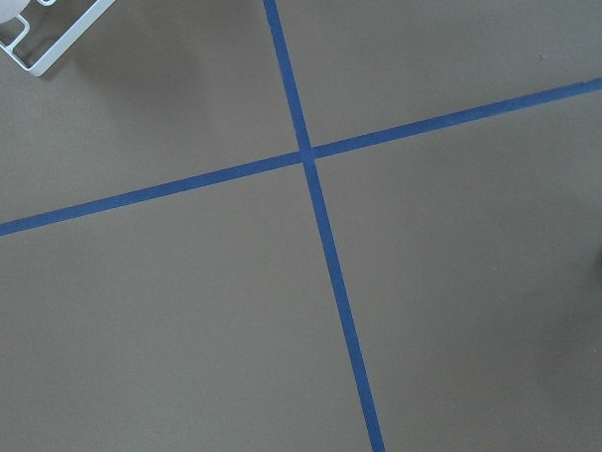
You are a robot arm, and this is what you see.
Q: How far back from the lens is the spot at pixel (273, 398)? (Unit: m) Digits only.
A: 0.372
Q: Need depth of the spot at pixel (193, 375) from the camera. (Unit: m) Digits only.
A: 0.375
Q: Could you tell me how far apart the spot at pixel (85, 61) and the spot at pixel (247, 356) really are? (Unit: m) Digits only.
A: 0.280
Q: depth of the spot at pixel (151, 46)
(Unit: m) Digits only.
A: 0.387
